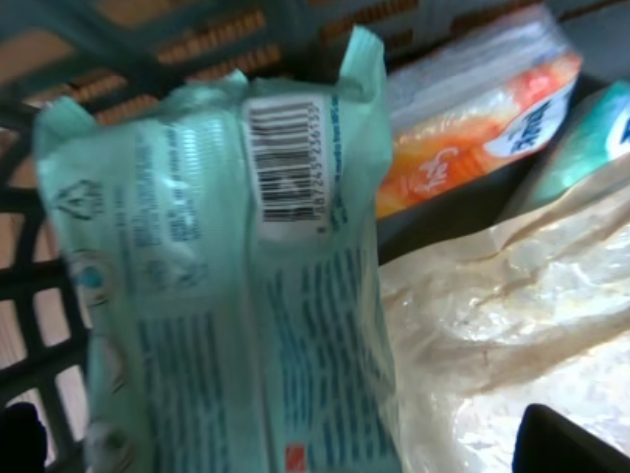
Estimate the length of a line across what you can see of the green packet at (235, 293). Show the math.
Actual size ~ 6.3 cm
Endpoints: (87, 307), (376, 281)
Size in the image = sqrt((376 - 87)**2 + (307 - 281)**2) = 290 px
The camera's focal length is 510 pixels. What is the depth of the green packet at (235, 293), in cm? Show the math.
Depth = focal length * actual size / size in the image = 510 * 6.3 / 290 = 11.1 cm
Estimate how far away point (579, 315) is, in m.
0.157
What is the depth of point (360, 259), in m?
0.099
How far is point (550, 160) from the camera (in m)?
0.163
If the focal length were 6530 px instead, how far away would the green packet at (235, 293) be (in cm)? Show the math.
Depth = focal length * actual size / size in the image = 6530 * 6.3 / 290 = 141.9 cm
